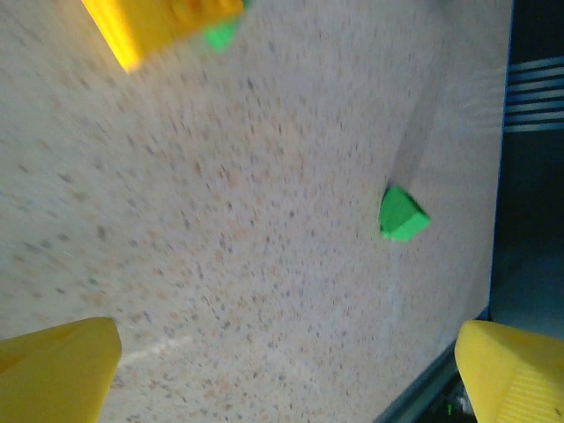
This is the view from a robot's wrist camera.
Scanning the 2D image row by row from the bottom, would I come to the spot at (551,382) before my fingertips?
Yes.
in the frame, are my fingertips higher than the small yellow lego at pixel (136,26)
No.
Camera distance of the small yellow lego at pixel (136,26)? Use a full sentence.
Looking through the camera, the small yellow lego at pixel (136,26) is about 3.9 in away.
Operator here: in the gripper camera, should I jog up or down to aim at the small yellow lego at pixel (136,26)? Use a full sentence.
In this camera frame, the fingers aim at the small yellow lego at pixel (136,26) once they move up.
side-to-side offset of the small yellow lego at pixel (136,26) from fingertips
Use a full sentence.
The side-to-side move that centers the gripper on the small yellow lego at pixel (136,26) is 1.7 in left.
